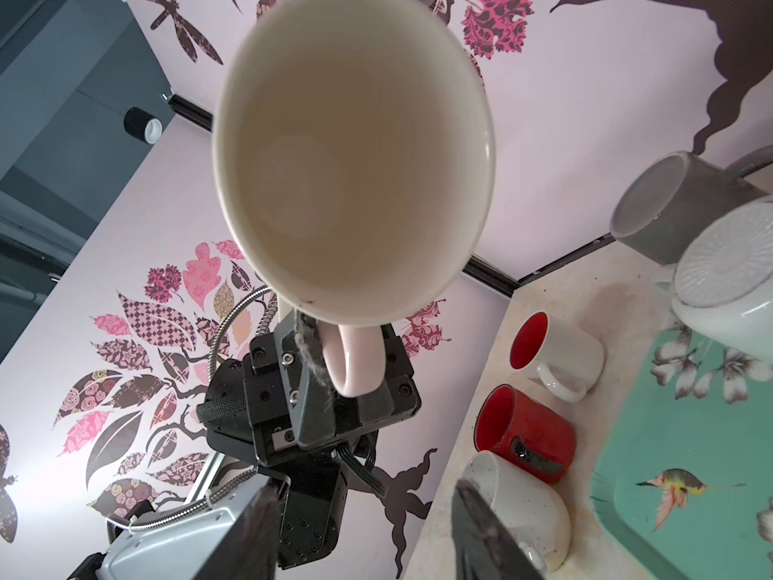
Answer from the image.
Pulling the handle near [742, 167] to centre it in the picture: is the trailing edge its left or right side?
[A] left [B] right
B
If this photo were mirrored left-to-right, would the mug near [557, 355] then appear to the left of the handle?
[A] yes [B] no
B
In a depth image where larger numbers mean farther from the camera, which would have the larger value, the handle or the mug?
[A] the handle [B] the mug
B
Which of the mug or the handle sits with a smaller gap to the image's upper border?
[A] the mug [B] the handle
B
